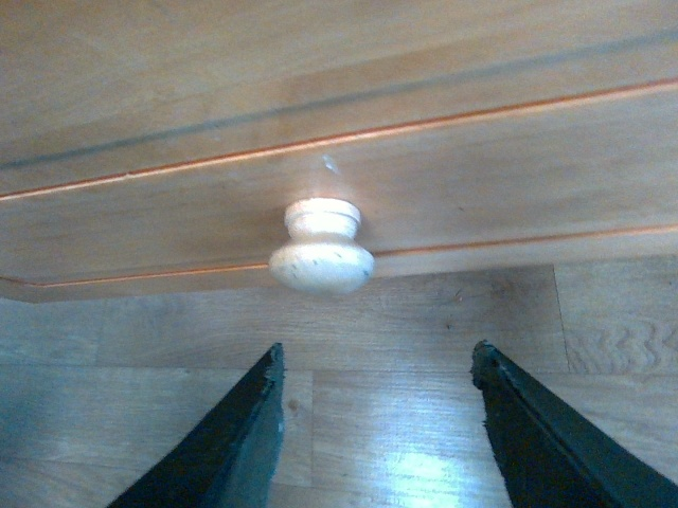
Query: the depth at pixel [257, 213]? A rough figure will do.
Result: 11 cm
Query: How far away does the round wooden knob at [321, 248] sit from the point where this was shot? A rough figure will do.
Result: 10 cm
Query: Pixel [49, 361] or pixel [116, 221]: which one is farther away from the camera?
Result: Pixel [49, 361]
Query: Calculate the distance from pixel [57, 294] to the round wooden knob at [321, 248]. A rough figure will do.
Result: 18 cm
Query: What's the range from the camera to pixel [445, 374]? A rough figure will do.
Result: 41 cm
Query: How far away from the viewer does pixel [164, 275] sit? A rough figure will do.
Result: 17 cm
